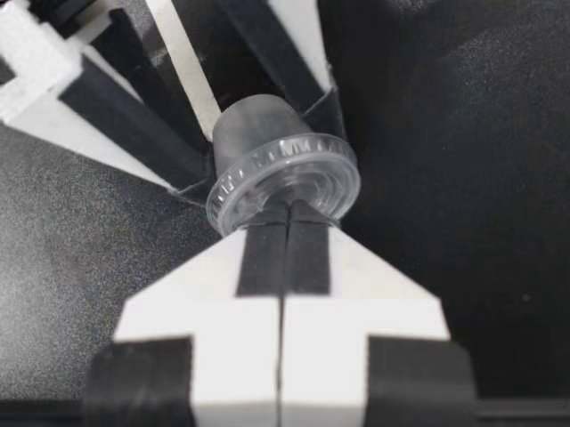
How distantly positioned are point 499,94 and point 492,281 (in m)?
0.06

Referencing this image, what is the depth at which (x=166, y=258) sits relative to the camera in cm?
20.2

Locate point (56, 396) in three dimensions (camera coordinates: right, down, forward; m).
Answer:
(-0.085, 0.066, 0.214)

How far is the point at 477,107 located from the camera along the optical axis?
0.17m

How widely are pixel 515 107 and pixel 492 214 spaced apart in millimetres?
33

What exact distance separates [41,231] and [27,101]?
11.1 centimetres

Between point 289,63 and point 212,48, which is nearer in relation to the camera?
point 289,63

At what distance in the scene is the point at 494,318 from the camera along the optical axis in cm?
16.5

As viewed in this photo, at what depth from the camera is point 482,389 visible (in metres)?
0.17

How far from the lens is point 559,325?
0.16 meters

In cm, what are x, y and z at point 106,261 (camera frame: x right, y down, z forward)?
(-6.5, 1.5, 21.0)

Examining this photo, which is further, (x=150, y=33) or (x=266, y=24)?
(x=150, y=33)

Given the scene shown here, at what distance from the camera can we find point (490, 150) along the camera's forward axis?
6.64 inches

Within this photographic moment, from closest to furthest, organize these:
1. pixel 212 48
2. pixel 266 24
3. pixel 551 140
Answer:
pixel 266 24 < pixel 551 140 < pixel 212 48

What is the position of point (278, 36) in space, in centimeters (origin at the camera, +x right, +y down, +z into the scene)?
(-0.1, -4.3, 13.2)

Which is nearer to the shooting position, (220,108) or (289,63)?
(289,63)

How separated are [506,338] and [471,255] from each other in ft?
0.08

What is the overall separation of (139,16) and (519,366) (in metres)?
0.18

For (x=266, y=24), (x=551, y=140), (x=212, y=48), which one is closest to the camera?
(x=266, y=24)

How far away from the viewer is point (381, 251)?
177 millimetres

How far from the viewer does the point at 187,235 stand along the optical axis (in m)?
0.20

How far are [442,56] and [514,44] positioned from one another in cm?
2.1

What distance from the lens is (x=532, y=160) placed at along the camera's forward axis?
16.5cm
